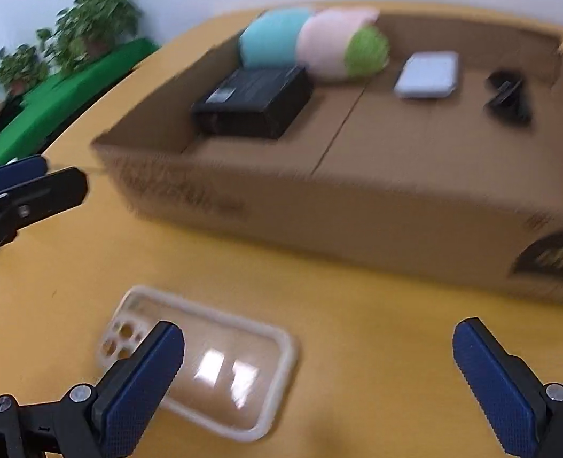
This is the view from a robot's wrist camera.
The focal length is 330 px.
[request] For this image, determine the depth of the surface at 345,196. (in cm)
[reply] 16 centimeters
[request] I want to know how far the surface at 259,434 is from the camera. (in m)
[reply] 0.16 meters
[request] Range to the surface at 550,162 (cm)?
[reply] 22 centimeters
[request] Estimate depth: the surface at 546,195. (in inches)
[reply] 8 inches
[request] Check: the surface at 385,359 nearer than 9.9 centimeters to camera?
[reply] No
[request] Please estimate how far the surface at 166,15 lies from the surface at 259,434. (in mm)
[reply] 1327 millimeters
